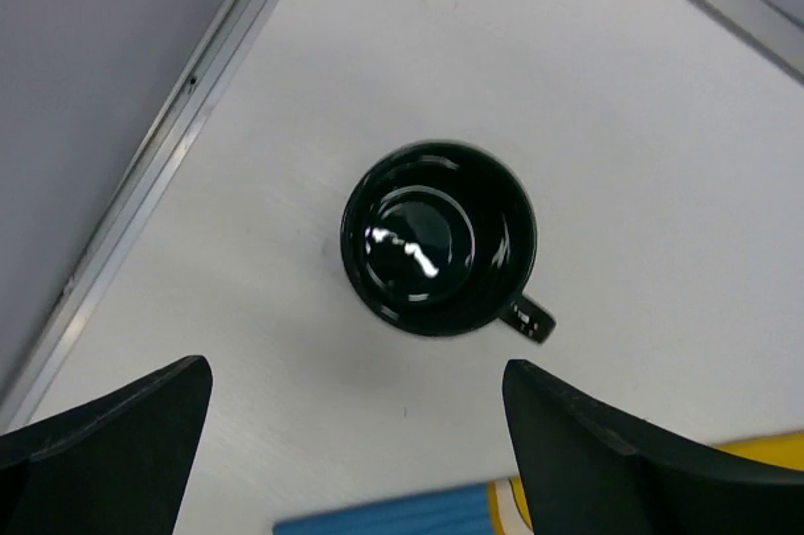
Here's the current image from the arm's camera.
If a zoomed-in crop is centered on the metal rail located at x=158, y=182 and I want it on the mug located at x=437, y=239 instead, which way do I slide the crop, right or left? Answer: right
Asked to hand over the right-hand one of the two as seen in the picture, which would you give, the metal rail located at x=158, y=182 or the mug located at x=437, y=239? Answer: the mug
